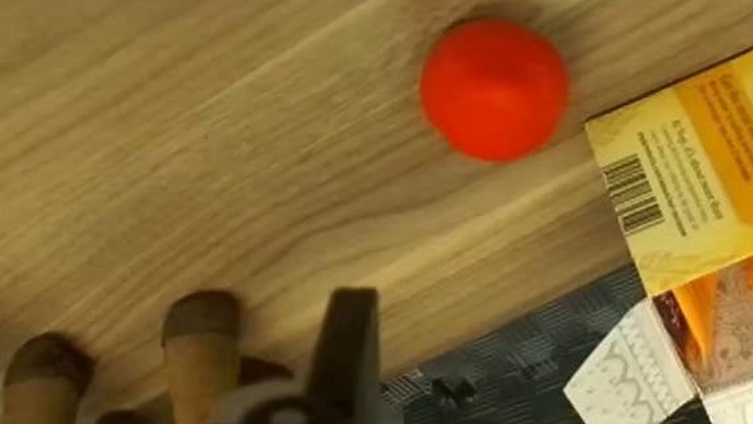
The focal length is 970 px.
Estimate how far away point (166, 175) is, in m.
0.335
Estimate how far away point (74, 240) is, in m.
0.350
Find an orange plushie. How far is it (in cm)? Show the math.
Pixel: (495, 90)
Endpoints: (424, 63), (564, 118)
Apparent size = √((564 - 424)² + (118 - 63)²) = 150 px
Physical size ≈ 4.5 cm
Depth = focal length × physical size / apparent size = 970 × 4.5 / 150 = 29.1 cm
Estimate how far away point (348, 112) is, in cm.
32.7
